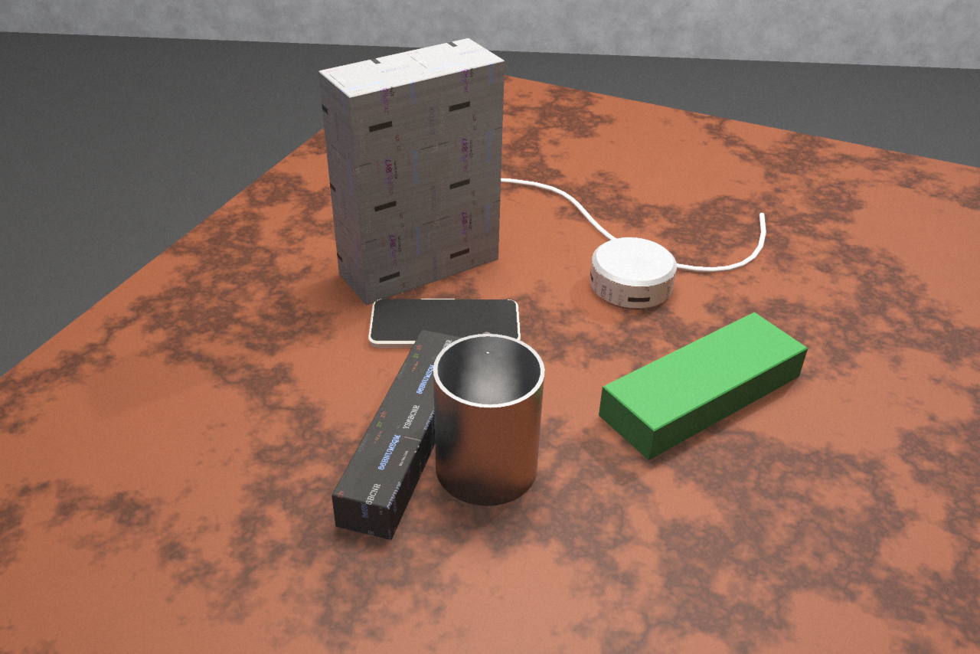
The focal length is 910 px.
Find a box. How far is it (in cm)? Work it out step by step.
Position in the image: (414, 165)
Endpoints: (409, 51), (433, 281)
Size in the image = sqrt((433 - 409)^2 + (281 - 51)^2) = 231 px
Physical size ≈ 22.8 cm
Distance = focal length * physical size / size in the image = 910 * 22.8 / 231 = 89.8 cm
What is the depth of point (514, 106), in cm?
126.3
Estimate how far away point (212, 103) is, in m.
2.827
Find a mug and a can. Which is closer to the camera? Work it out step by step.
Mug: pixel (488, 435), depth ≈ 65.7 cm
Can: pixel (632, 273), depth ≈ 89.4 cm
Depths: 65.7 < 89.4
Closer: mug
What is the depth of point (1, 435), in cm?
75.3
